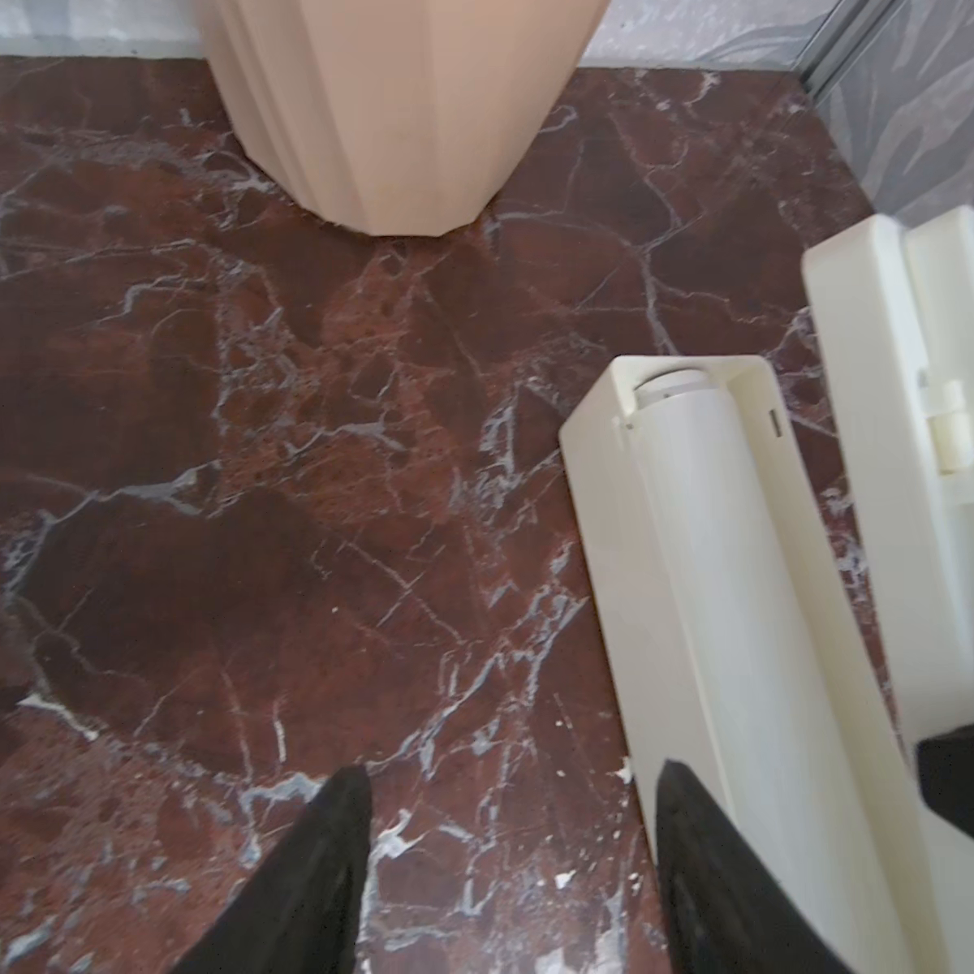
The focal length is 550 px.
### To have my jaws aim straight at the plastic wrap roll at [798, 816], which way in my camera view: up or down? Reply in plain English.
In the camera picture, the jaws need to travel toward the plastic wrap roll by going down.

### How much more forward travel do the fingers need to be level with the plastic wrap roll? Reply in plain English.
In the pointing direction, the distance still to close between the jaws and the plastic wrap roll is 2.4 inches.

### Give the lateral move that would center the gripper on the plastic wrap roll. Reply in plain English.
For the fingers to line up with the plastic wrap roll, the hand should shift 4.0 inches to the right.

